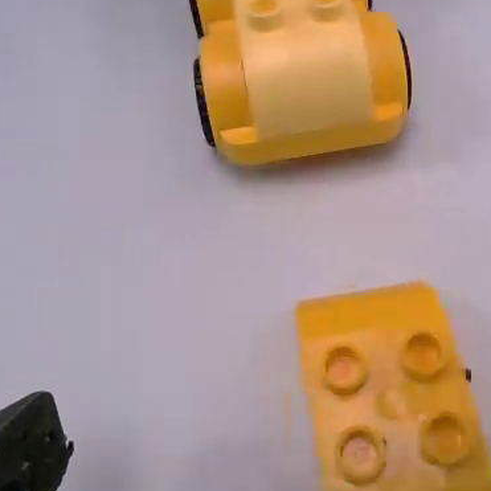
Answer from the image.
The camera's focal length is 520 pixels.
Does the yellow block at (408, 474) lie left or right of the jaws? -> right
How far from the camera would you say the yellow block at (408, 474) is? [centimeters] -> 9.0
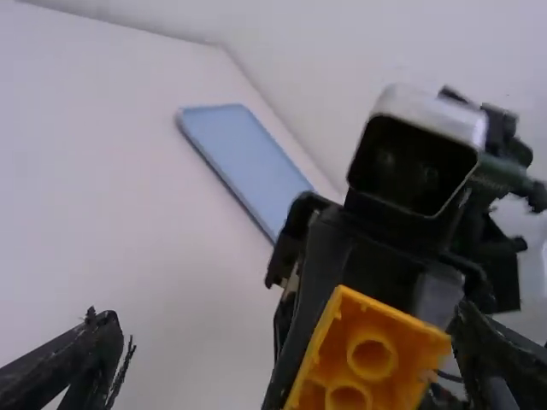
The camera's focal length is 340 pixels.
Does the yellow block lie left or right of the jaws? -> right
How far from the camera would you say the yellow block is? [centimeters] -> 8.8
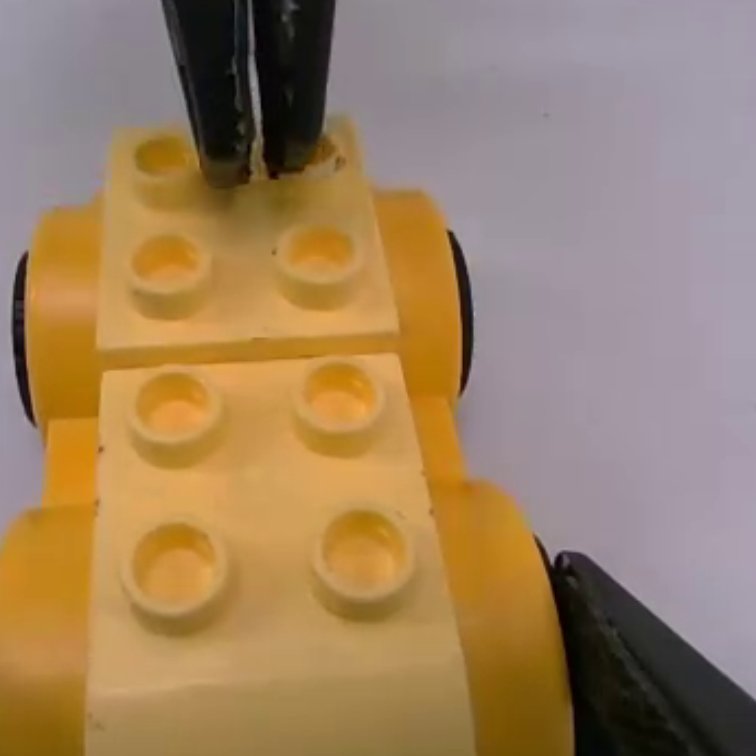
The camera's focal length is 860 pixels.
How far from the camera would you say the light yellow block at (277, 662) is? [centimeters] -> 7.6
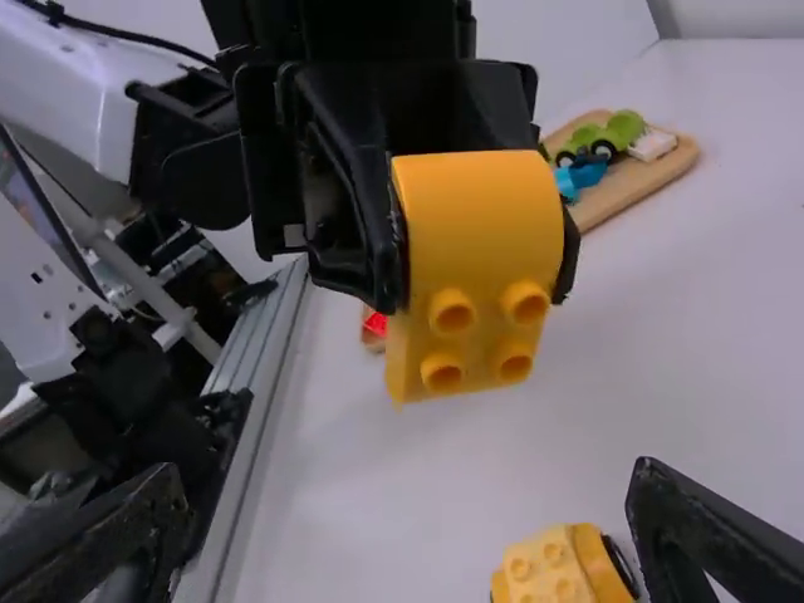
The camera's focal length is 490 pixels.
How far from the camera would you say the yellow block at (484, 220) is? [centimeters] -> 9.2
